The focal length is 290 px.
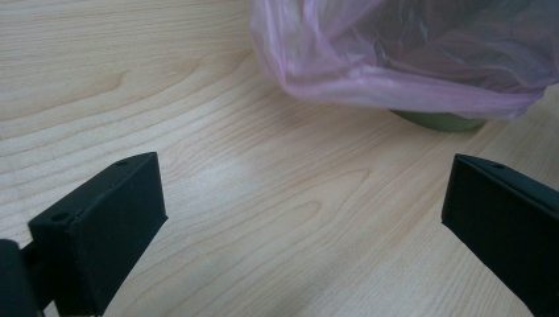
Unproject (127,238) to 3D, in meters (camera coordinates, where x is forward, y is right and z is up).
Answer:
(0.072, -0.038, -0.020)

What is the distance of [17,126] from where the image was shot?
0.441ft

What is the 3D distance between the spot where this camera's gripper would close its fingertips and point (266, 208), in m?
0.05

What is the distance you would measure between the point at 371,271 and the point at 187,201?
9.7 cm

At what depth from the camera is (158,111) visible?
0.540ft

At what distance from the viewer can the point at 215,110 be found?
0.18 m

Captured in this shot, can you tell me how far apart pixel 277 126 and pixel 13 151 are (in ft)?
0.44

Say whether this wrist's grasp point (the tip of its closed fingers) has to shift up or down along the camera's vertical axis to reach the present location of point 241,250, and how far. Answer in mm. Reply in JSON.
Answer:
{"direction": "down", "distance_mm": 40}

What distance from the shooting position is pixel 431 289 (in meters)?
0.15

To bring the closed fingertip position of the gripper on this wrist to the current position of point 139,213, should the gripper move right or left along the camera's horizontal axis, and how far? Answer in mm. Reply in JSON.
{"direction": "left", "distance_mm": 48}

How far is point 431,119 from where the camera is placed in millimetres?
230

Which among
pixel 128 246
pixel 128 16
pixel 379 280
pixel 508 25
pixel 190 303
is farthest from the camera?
pixel 128 16

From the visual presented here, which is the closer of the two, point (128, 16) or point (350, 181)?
point (350, 181)

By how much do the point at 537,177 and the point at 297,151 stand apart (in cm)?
21.9

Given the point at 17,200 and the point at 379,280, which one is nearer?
the point at 17,200

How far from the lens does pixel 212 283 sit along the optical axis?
0.12m

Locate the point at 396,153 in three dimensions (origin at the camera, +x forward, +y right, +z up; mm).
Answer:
(205, 84, 4)

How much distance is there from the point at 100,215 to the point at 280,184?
0.343 ft

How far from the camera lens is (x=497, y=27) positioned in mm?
166

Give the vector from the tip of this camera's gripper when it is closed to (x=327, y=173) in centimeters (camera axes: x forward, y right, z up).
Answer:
(6.3, 1.9, -0.7)

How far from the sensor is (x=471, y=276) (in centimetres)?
16.0

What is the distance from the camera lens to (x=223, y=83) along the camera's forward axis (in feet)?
0.64

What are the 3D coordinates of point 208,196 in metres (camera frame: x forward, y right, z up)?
(0.142, -0.035, -0.018)

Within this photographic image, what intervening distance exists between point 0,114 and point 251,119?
0.12 metres

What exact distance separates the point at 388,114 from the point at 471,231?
16.7 centimetres

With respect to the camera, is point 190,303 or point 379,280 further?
point 379,280

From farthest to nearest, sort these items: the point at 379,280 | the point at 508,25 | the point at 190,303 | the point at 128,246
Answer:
the point at 508,25
the point at 379,280
the point at 190,303
the point at 128,246
